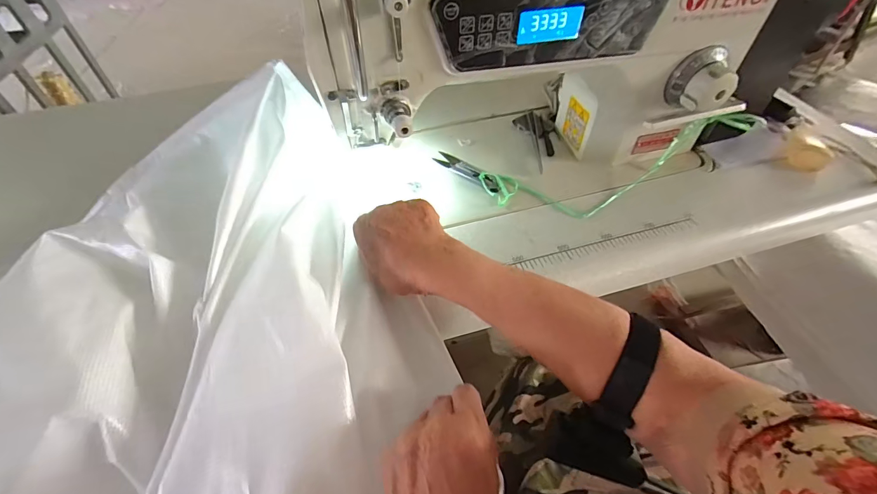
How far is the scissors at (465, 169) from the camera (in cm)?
47.7
